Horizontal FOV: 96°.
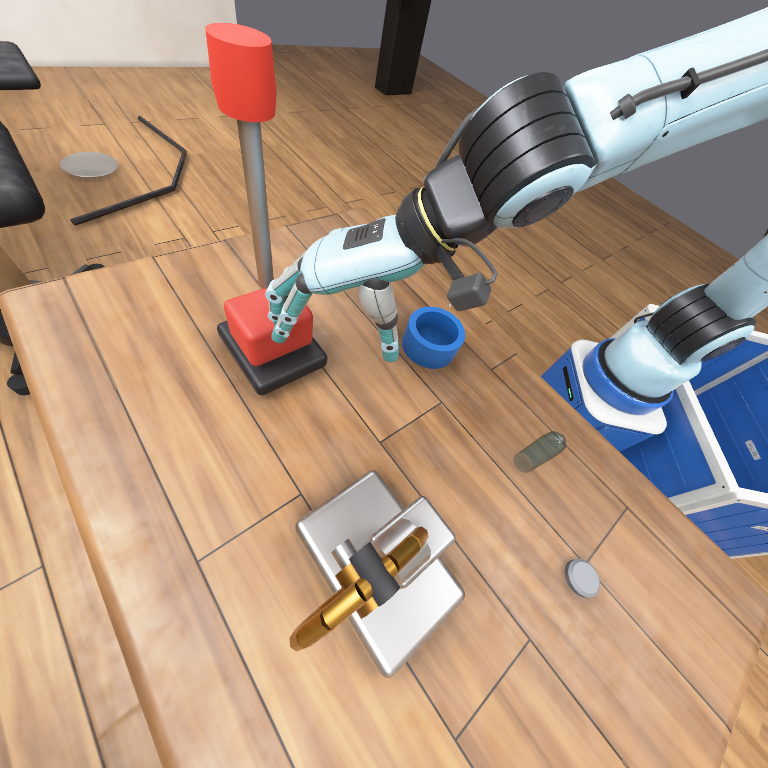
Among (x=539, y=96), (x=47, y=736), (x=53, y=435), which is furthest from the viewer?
(x=47, y=736)

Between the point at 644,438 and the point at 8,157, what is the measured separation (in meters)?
1.805

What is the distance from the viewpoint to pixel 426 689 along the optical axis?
359mm

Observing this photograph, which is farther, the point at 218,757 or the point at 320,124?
the point at 320,124

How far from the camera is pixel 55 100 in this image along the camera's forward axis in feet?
7.046

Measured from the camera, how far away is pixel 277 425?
48.3 cm

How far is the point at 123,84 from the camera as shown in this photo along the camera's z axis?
7.950 feet

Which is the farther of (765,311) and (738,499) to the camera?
(765,311)

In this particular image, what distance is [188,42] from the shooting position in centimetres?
268.0

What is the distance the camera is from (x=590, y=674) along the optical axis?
15.57 inches

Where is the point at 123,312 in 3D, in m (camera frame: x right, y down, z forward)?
(-0.406, -0.111, 0.532)

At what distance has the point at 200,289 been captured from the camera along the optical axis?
0.587 meters

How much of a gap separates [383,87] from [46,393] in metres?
4.043

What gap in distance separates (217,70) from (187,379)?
1.209 feet

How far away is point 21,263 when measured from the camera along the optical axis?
1446mm

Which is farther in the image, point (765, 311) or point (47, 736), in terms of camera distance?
point (765, 311)

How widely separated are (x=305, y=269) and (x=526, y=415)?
0.437 meters

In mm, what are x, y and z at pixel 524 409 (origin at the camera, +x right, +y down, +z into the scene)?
(241, 44, 587)

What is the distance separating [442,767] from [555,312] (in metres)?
2.073

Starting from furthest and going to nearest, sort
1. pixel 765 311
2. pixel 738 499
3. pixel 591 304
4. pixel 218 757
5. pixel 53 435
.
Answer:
pixel 765 311
pixel 591 304
pixel 738 499
pixel 53 435
pixel 218 757

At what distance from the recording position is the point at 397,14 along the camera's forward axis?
2.853m

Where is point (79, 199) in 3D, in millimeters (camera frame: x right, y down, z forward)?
(-1533, -929, 1719)

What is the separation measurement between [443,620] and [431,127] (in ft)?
12.437
